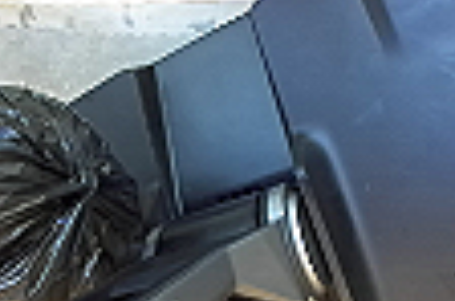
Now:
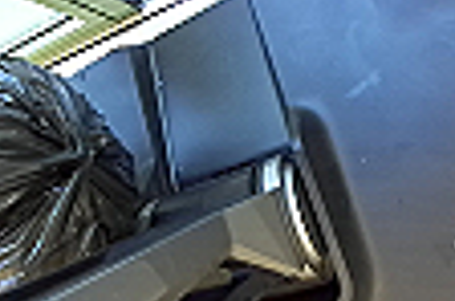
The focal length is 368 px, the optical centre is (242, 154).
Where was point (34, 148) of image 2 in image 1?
[38, 181]
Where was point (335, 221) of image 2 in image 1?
[339, 249]
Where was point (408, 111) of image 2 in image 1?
[412, 141]
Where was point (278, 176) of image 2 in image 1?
[282, 205]
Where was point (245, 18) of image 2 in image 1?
[249, 41]
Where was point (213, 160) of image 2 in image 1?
[217, 182]
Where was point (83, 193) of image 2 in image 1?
[87, 222]
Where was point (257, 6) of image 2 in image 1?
[262, 31]
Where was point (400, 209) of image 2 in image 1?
[404, 239]
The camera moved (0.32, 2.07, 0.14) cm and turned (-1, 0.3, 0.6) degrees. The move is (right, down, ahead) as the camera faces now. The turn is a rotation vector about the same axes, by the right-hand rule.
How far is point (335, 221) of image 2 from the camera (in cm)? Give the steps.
Match in image 1: (339, 249)
Lens distortion: small
Corrected for the turn = (339, 249) rotated by (1, -0.3, -0.6) degrees = (337, 241)
Parallax in y = 241 - 221 = 20 px
Pixels from centre = 241 - 154 = 87 px
Depth = (focal length × move down - pixels from centre × move ahead) / parallax = (368 × 2.07 - 87 × 0.14) / 20 = (761.76 - 12.18) / 20 = 749.58 / 20 = 37.5 cm
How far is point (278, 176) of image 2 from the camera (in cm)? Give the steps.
Match in image 1: (282, 205)
Lens distortion: small
Corrected for the turn = (282, 205) rotated by (1, -0.3, -0.6) degrees = (280, 198)
Parallax in y = 198 - 176 = 22 px
Pixels from centre = 198 - 154 = 44 px
Depth = (focal length × move down - pixels from centre × move ahead) / parallax = (368 × 2.07 - 44 × 0.14) / 22 = (761.76 - 6.16) / 22 = 755.6 / 22 = 34.3 cm
